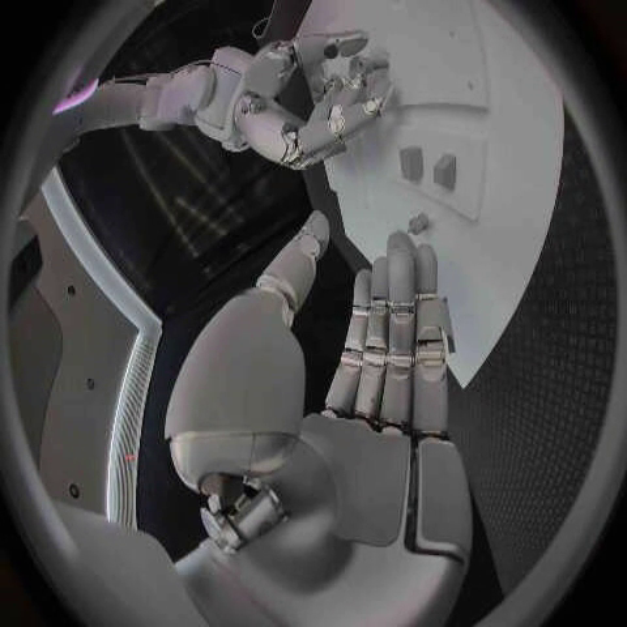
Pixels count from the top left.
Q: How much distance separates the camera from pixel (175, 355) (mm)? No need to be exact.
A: 1116
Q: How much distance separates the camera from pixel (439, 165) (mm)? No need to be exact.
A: 86
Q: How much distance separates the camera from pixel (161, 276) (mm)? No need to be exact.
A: 1151
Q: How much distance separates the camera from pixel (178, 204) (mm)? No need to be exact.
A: 924
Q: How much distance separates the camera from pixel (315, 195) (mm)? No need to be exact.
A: 520
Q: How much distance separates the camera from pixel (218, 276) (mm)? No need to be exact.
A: 1386
